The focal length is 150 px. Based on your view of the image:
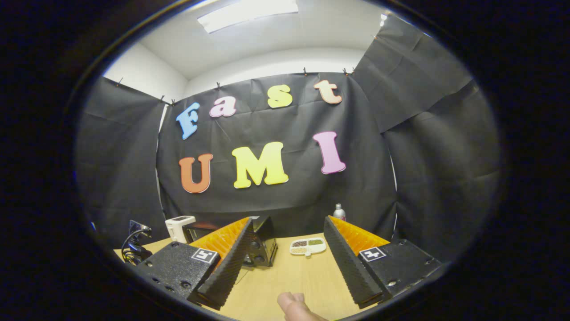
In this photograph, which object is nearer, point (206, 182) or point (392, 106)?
point (392, 106)

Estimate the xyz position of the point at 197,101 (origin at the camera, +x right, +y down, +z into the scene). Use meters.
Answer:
(-0.800, -0.638, 1.005)

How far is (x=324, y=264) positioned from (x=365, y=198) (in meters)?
0.579

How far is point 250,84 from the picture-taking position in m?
1.019

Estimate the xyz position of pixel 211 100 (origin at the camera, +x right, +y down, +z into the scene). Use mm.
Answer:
(-642, -615, 1006)

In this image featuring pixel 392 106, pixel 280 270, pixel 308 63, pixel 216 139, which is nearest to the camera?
pixel 280 270

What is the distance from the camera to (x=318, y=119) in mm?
926

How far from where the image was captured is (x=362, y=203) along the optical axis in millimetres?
789

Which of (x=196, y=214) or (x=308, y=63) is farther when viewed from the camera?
(x=308, y=63)

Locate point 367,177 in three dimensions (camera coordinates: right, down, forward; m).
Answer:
(0.523, 0.103, 0.818)

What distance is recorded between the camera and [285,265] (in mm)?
406

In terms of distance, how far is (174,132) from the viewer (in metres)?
0.950

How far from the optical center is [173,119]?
0.967 meters

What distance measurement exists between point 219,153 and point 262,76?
87.2cm

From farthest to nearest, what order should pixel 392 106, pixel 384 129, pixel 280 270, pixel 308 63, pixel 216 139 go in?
pixel 308 63
pixel 216 139
pixel 384 129
pixel 392 106
pixel 280 270

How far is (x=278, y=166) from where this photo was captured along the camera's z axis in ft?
2.925

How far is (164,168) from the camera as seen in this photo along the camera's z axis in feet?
2.849

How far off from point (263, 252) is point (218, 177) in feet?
2.201

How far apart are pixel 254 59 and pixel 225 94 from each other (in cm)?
109.9

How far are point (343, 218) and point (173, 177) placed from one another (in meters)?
1.211

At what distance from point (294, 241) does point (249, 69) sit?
205.0 cm

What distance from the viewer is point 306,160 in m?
0.884

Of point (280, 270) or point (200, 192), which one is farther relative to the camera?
point (200, 192)
